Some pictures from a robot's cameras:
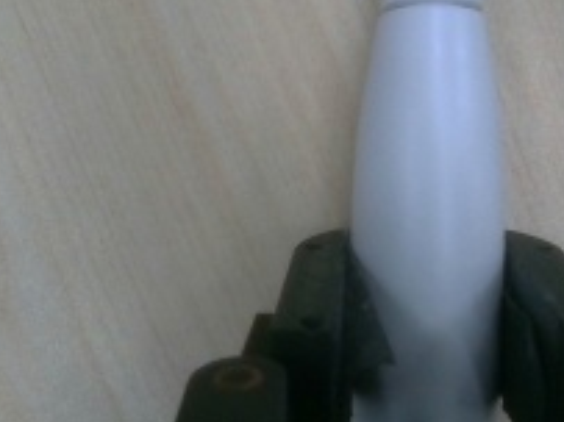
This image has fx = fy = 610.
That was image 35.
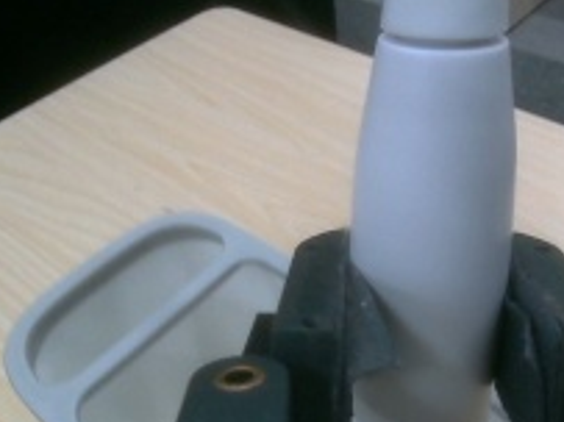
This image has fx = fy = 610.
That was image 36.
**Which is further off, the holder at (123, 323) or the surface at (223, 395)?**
holder at (123, 323)

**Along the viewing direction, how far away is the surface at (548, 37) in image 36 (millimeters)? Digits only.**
1674

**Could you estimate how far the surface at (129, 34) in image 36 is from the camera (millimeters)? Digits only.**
1117

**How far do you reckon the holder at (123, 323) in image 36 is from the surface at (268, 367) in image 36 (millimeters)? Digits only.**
135

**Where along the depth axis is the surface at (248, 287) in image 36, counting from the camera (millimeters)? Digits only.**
197

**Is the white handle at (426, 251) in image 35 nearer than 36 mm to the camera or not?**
no

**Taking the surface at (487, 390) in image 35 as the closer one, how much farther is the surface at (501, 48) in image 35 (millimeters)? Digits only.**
26

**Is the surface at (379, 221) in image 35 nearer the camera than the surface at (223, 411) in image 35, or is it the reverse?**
surface at (223, 411) in image 35

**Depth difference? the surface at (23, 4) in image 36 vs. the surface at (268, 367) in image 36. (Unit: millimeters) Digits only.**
886

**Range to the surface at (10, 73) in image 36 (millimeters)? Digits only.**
977

